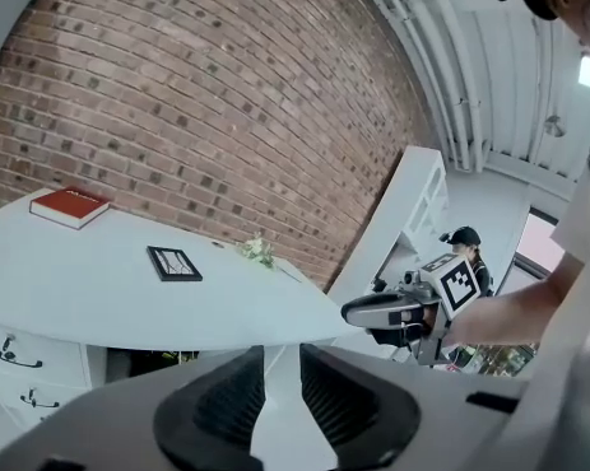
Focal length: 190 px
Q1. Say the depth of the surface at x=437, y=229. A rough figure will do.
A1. I'd say 188 centimetres.

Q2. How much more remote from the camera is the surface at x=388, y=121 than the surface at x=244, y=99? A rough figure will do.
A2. Roughly 54 centimetres.

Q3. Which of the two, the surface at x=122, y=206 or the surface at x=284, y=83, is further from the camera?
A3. It would be the surface at x=284, y=83.

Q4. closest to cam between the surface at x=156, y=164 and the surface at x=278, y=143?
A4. It's the surface at x=156, y=164.

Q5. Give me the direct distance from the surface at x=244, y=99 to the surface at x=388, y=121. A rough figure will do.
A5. My estimate is 107 centimetres.

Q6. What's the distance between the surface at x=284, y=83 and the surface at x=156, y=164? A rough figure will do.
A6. Approximately 66 centimetres.

